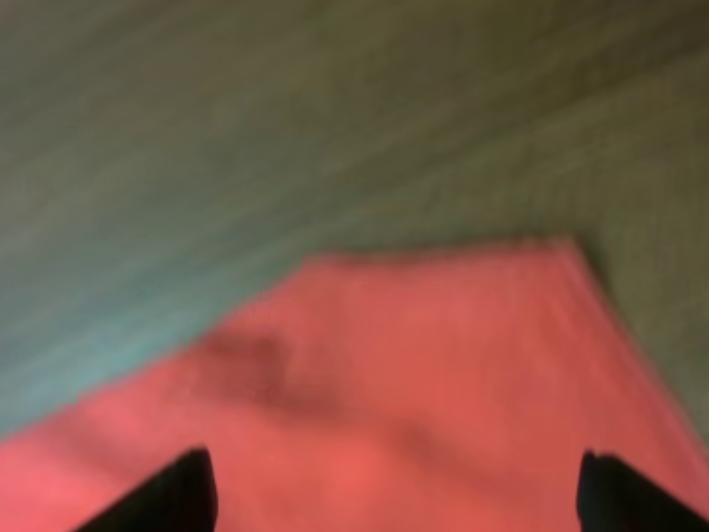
which one is more distant the spot at (136,446) or the spot at (563,27)
1) the spot at (136,446)
2) the spot at (563,27)
1
So how far away from us is the spot at (146,228) in this picture?
1) 53.2 cm
2) 26.6 cm
3) 18.8 cm
4) 37.6 cm
2
Please tell me the depth of the spot at (227,492) as seen from the camera.
1) 35.5 cm
2) 23.8 cm
2
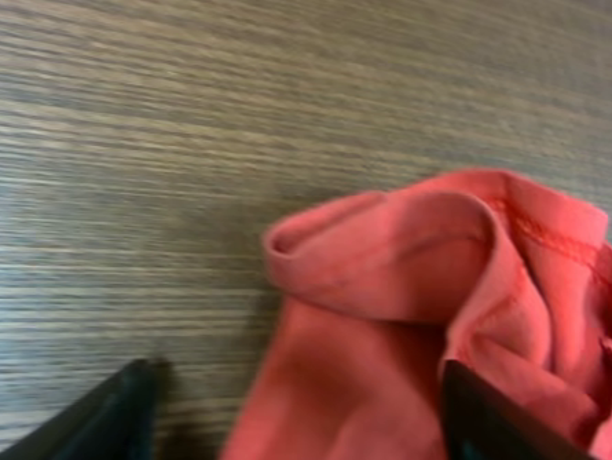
which one is more distant the spot at (175,201) or the spot at (532,17)
1) the spot at (175,201)
2) the spot at (532,17)
2
So how far away from us is the spot at (571,263) in this picture?
1) 48.1 cm
2) 24.3 cm
3) 12.3 cm
3
Please tell me the depth of the spot at (259,91) as seen from the camera.
1) 12.2 cm
2) 1.3 cm
3) 2.7 cm
4) 5.7 cm
1
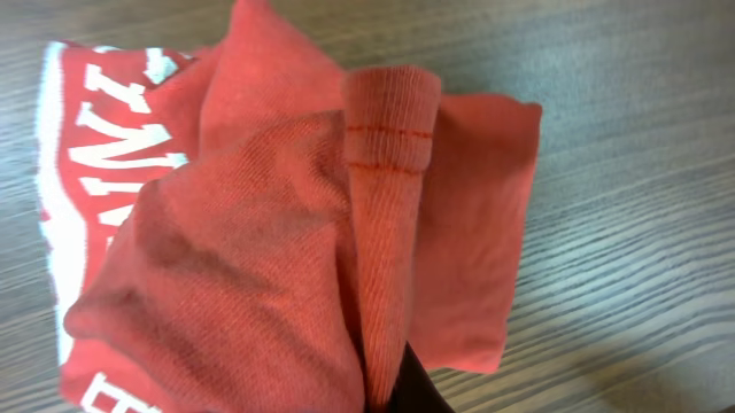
which one is more distant the spot at (554,304) or the spot at (154,157)
1) the spot at (554,304)
2) the spot at (154,157)
1
So how far away from us is the spot at (699,40) in this picture?
1) 24.3 cm
2) 114.8 cm
3) 52.9 cm
4) 11.2 cm
1
Please tell me the depth of the spot at (432,353) as seen from the camera.
1) 51.8 cm
2) 81.8 cm
3) 20.7 cm
4) 32.8 cm
3
